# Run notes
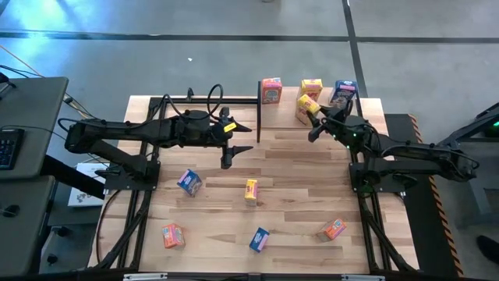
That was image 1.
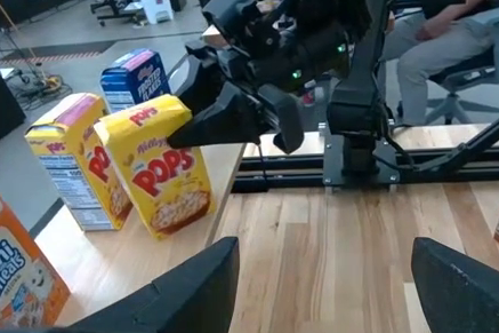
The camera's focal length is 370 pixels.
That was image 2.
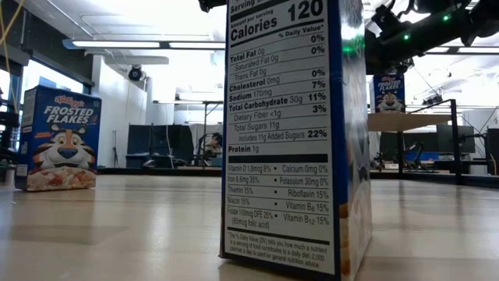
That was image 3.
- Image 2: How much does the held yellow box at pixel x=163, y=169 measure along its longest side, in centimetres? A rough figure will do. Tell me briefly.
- 13 cm, roughly.
